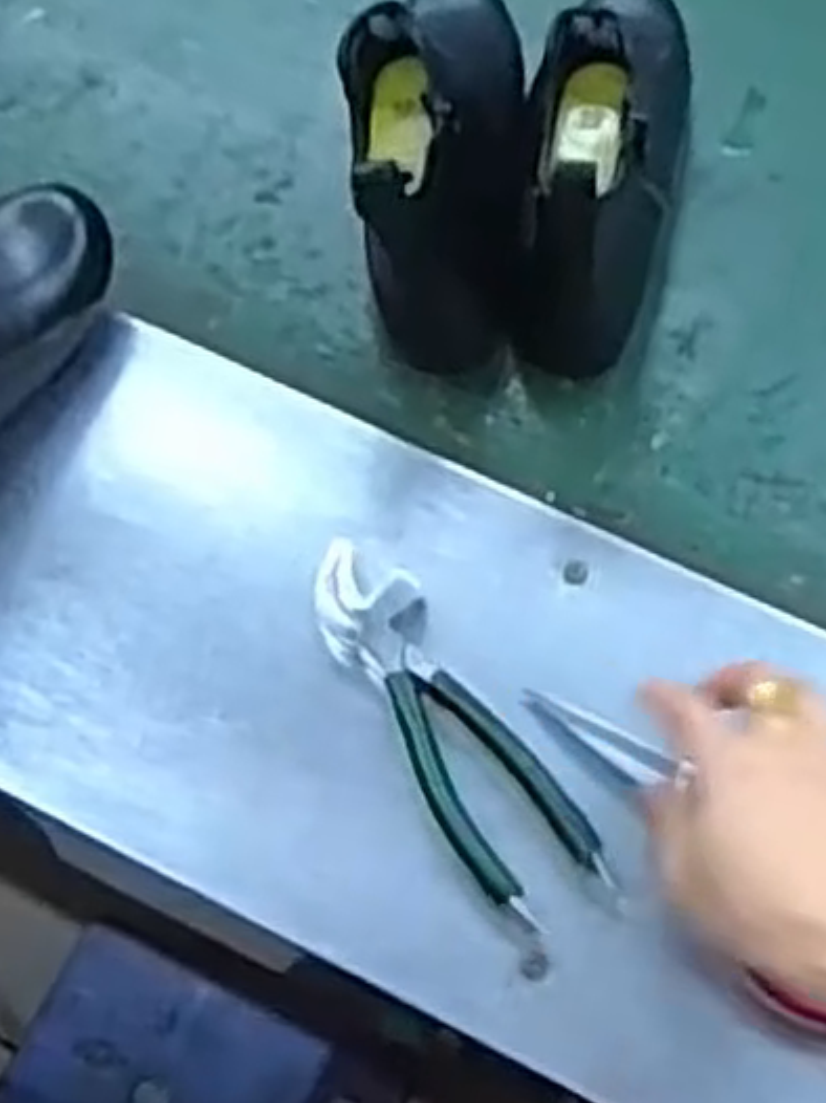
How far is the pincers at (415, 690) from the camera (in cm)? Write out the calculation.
Edge pixels: (346, 539), (603, 891)
Real span ≈ 18.7 cm
Apparent span = √((603 - 346)² + (891 - 539)²) = 436 px
Focal length ≈ 1500 px
Distance from the camera = focal length × real span / apparent span = 1500 × 18.7 / 436 = 64.3 cm
